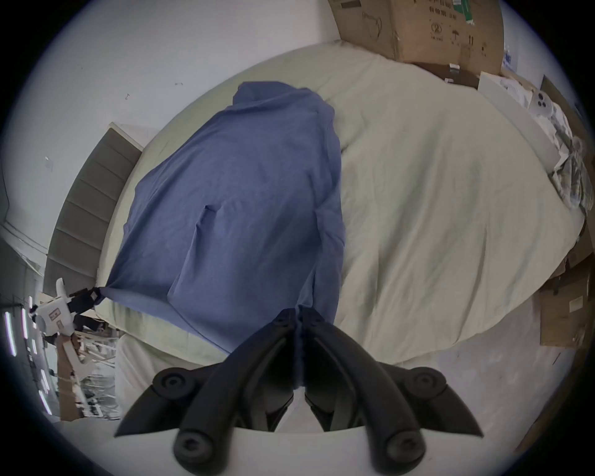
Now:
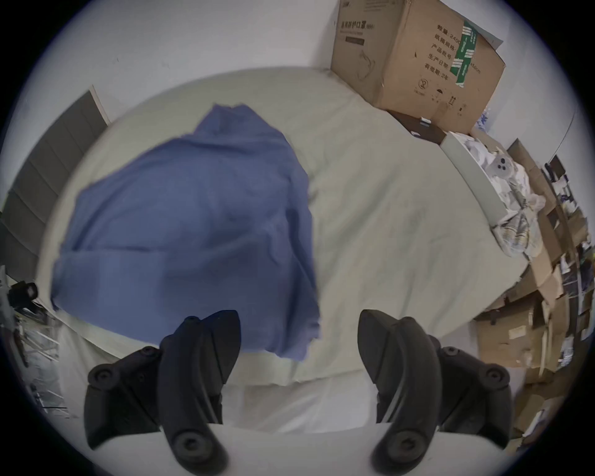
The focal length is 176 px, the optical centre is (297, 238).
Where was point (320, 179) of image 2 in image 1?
[364, 142]
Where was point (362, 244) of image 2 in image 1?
[425, 202]
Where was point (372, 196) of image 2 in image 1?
[425, 149]
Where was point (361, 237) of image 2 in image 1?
[422, 194]
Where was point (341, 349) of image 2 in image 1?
[413, 327]
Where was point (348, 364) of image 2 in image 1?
[420, 345]
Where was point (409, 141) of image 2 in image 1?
[445, 88]
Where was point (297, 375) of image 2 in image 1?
hidden
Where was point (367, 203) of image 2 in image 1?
[420, 156]
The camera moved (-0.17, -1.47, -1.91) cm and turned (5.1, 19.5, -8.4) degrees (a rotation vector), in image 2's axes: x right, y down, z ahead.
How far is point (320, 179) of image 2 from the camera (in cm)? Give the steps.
Match in image 1: (364, 142)
Lens distortion: too large to triangulate
Estimated depth ≈ 25.3 cm
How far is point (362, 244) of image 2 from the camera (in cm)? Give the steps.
Match in image 1: (425, 202)
Lens distortion: too large to triangulate
Estimated depth ≈ 20.9 cm
